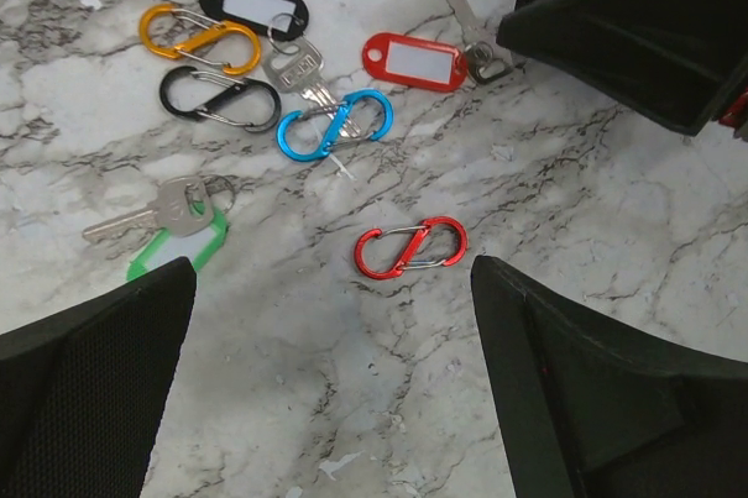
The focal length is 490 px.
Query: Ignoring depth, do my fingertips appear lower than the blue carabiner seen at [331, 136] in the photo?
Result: yes
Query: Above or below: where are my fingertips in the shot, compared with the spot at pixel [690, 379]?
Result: above
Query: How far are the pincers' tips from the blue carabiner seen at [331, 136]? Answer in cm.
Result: 7.7
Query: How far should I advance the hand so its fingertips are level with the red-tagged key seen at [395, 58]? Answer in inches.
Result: 4.4
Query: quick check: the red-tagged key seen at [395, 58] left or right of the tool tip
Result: right
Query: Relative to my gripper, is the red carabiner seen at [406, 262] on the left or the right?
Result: right
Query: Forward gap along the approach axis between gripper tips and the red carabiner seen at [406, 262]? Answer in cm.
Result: 3.6
